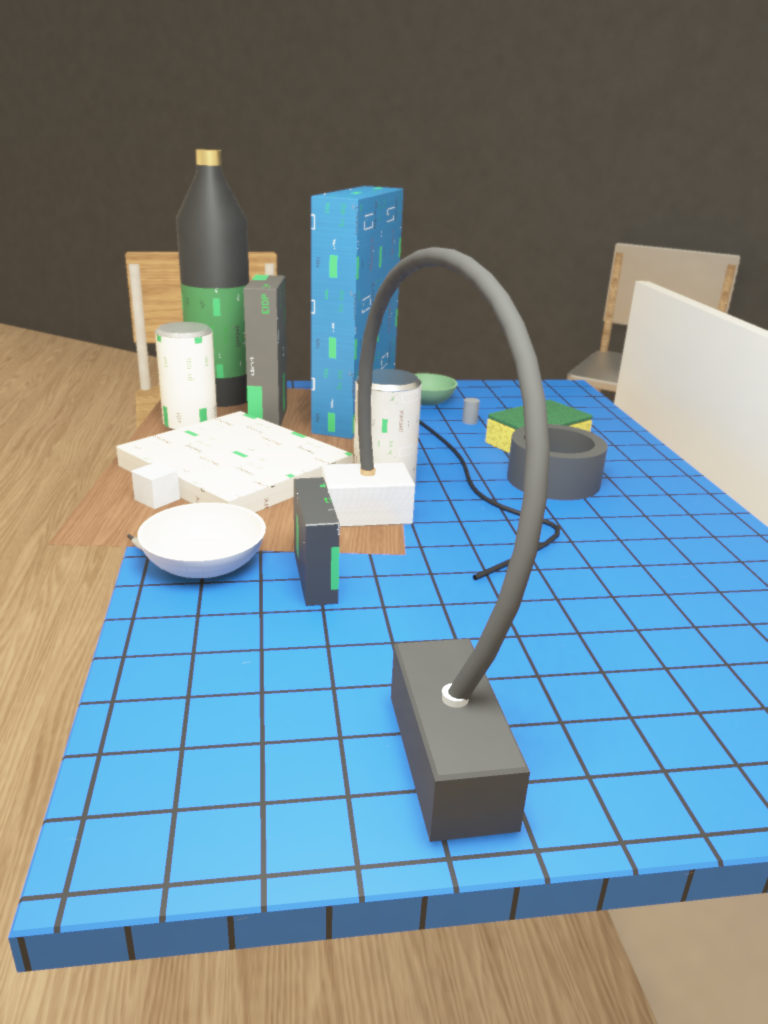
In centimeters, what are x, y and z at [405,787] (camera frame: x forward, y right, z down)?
(46.3, 1.3, 16.2)

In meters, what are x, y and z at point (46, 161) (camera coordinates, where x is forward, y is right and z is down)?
(4.188, -1.794, -1.863)

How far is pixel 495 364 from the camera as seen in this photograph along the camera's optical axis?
338.3cm

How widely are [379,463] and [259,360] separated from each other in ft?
0.811

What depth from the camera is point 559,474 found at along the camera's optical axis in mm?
819

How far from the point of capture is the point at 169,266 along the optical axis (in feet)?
7.314

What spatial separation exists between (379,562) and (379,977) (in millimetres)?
870

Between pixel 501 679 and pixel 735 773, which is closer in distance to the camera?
pixel 735 773

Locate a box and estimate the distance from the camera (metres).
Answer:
(316, 541), 0.605 metres

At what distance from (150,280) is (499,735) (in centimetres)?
208.7

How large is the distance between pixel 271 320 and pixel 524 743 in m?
0.600

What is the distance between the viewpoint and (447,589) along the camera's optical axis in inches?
26.08

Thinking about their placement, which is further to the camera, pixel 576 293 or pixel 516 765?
pixel 576 293

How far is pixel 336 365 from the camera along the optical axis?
3.056 ft

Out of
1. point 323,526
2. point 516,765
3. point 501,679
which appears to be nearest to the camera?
point 516,765

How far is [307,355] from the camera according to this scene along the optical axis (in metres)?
3.839

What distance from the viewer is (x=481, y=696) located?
46.5 cm

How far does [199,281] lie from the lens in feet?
3.222
